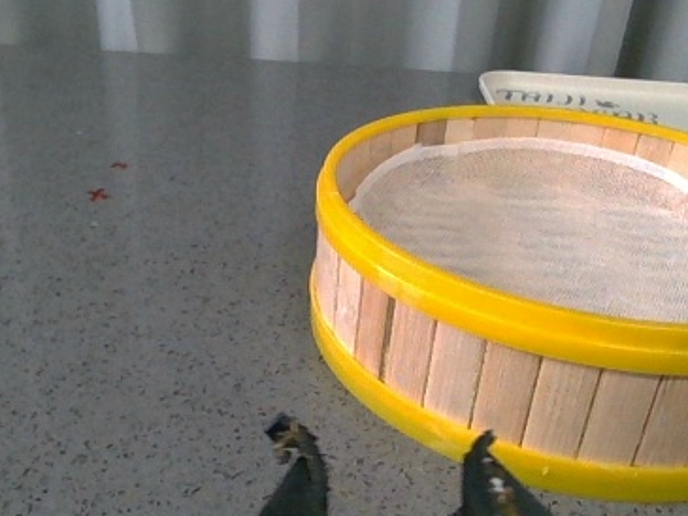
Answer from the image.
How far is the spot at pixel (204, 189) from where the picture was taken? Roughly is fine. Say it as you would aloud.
Forty-five centimetres
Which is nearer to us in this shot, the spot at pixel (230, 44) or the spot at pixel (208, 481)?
The spot at pixel (208, 481)
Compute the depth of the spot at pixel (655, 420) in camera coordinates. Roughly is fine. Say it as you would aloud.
Twenty-three centimetres
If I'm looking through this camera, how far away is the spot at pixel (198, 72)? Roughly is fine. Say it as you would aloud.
Seventy-one centimetres
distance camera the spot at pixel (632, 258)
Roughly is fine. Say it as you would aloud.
Thirty-four centimetres
